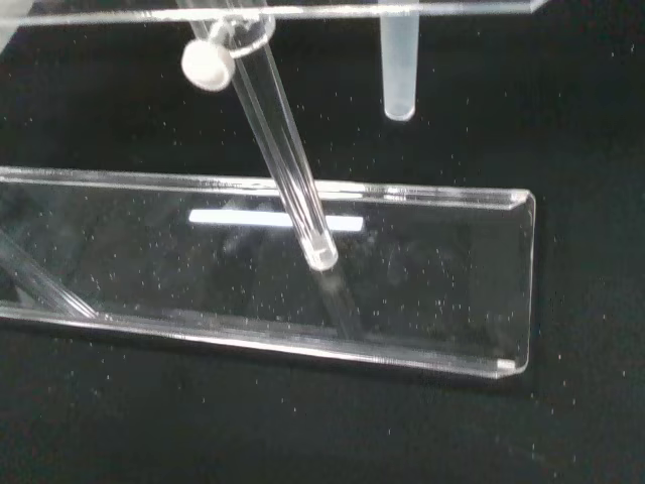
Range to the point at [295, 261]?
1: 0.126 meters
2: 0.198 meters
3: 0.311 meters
3: 0.311 meters
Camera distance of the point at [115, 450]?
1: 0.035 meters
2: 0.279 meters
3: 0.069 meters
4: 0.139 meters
2: 0.279 meters
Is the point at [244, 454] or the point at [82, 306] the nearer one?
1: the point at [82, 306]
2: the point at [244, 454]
2: the point at [244, 454]
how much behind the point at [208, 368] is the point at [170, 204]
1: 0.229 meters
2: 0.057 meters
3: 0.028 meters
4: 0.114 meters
2: 0.057 meters
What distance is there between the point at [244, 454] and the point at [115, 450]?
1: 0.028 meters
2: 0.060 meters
2: 0.060 meters
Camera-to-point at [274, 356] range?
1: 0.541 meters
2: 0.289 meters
2: 0.289 meters
